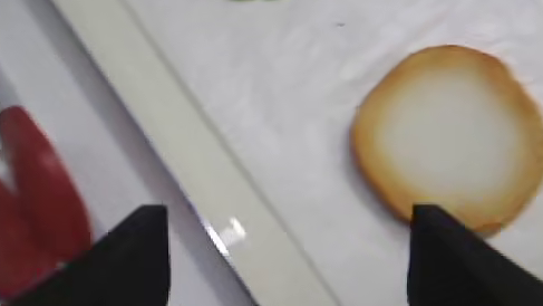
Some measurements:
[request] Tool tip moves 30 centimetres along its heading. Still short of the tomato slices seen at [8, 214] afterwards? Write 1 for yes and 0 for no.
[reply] 0
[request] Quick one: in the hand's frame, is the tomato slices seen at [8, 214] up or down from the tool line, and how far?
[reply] Move the gripper 7.5 centimetres down.
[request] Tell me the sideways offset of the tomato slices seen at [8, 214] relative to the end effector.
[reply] Roughly 13.9 centimetres to the left.
